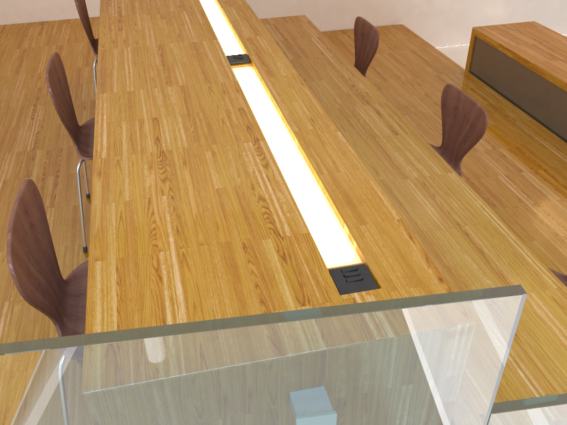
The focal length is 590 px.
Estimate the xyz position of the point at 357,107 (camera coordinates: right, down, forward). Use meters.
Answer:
(0.34, -0.49, 2.75)

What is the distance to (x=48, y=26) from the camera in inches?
190

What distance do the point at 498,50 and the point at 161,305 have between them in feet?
12.5

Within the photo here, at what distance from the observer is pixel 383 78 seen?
4.61m

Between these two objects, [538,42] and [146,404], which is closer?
[146,404]

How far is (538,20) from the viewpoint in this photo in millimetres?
6099

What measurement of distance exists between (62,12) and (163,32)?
2.75m

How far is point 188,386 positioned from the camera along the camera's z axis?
99 cm

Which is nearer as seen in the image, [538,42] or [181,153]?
[181,153]

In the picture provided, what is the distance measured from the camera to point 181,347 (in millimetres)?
937

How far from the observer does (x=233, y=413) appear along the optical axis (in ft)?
3.44

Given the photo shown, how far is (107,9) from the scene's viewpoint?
3.03 m

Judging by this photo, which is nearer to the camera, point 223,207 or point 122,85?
point 223,207

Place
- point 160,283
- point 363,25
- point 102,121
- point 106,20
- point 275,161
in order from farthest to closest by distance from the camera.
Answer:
point 363,25, point 106,20, point 102,121, point 275,161, point 160,283

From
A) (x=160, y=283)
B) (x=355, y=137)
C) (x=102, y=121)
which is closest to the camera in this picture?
(x=160, y=283)

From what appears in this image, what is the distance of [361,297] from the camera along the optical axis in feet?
4.03

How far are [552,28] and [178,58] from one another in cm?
511

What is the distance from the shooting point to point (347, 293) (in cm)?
125

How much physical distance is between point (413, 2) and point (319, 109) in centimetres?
417

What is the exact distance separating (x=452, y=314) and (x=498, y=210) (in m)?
2.29

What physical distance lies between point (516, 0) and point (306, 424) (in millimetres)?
5869

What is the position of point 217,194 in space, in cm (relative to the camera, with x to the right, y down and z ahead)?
(-18, -5, 156)

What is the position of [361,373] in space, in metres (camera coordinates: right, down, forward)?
(0.14, 0.28, 1.04)
